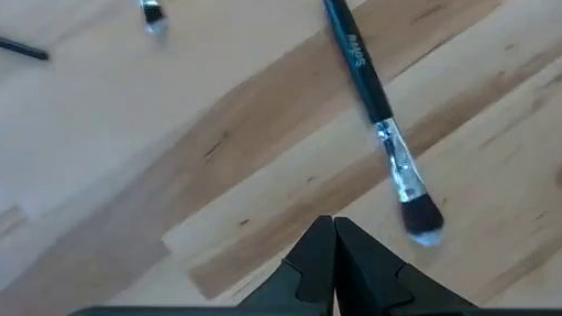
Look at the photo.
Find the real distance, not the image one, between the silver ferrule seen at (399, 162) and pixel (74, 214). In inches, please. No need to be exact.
7

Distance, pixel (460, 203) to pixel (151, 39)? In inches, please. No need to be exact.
7

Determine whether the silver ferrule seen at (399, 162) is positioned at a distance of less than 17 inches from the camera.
Yep

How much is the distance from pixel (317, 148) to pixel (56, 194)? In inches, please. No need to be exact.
5

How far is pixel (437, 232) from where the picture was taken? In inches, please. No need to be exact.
8

